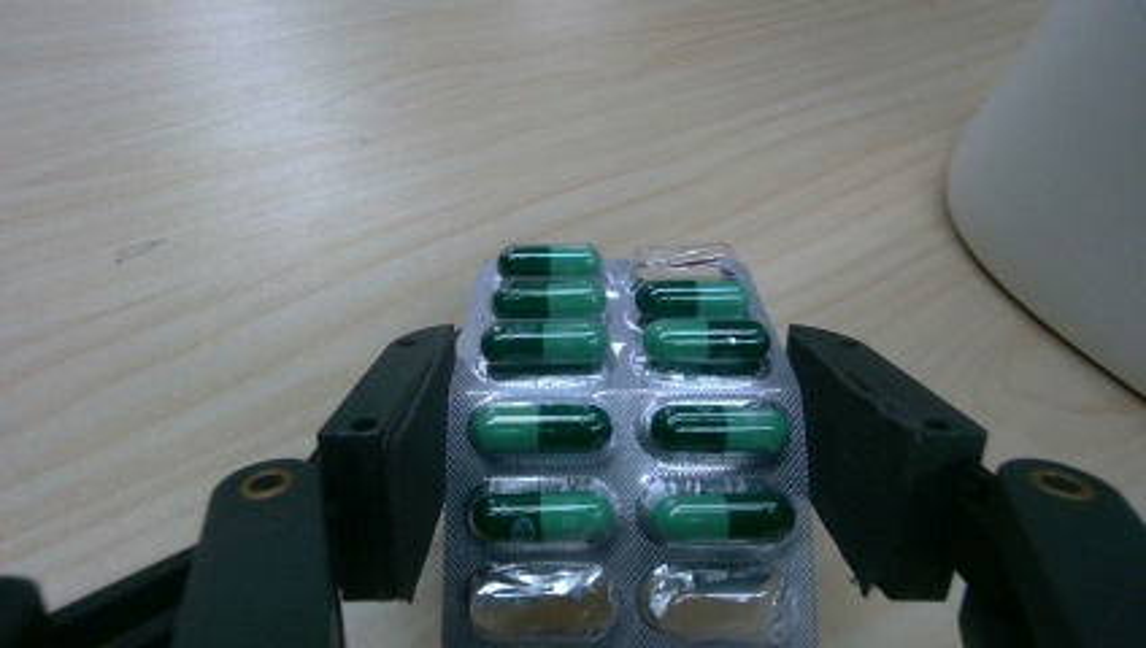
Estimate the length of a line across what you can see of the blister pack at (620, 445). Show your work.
Physical span ≈ 4.9 cm
Endpoints: (447, 445), (804, 445)
Apparent span = 804 - 447 = 357 px
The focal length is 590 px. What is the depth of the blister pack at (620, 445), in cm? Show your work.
Distance from the camera = focal length · physical span / apparent span = 590 · 4.9 / 357 = 8.1 cm
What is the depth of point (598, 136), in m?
0.192
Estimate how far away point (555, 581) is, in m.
0.072
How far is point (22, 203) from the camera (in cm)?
15.3
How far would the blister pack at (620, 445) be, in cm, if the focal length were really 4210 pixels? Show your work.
Distance from the camera = focal length · physical span / apparent span = 4210 · 4.9 / 357 = 57.8 cm
